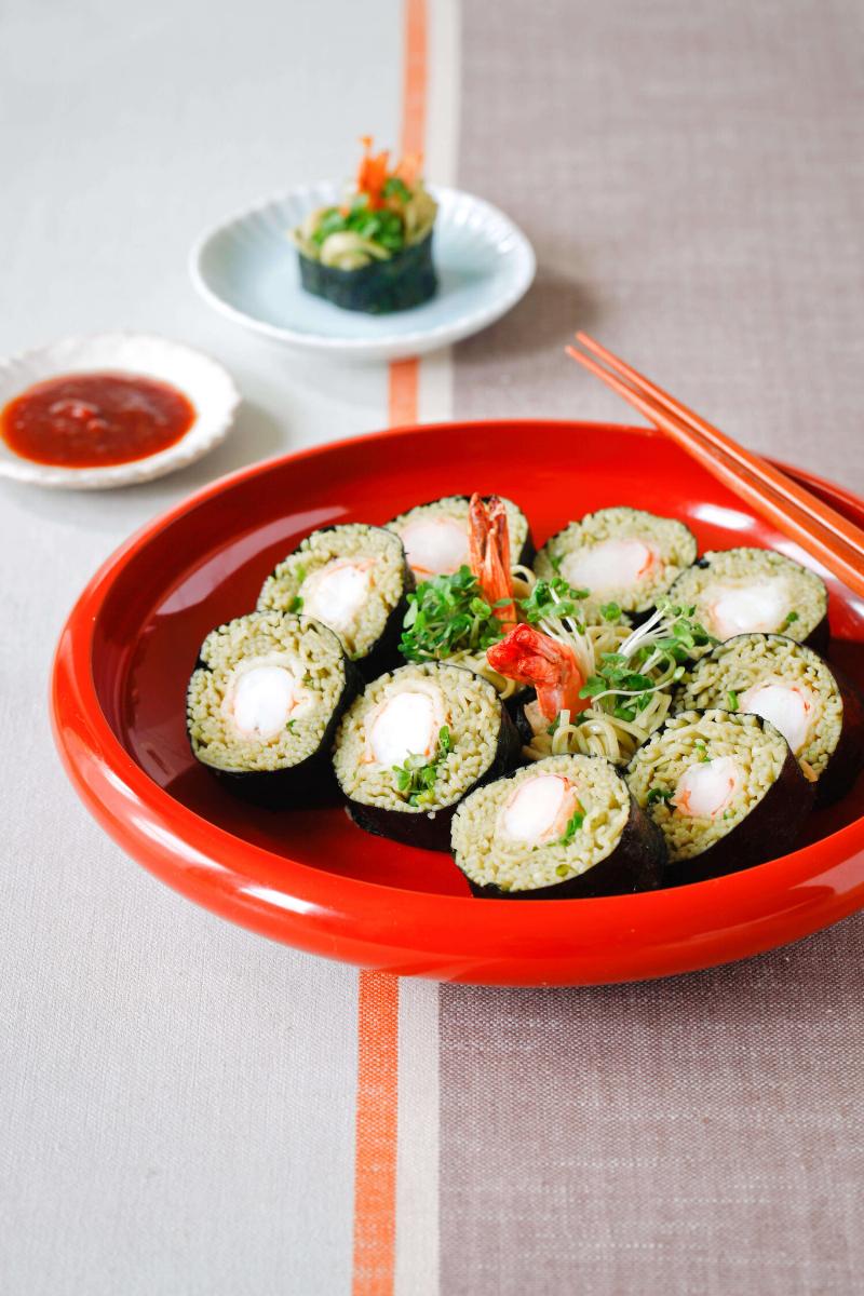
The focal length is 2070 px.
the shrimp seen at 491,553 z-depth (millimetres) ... 604
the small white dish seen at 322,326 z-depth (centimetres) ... 84.1
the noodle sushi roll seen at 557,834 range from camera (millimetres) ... 537
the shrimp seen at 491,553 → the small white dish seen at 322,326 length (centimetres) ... 26.6
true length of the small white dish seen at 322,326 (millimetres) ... 142
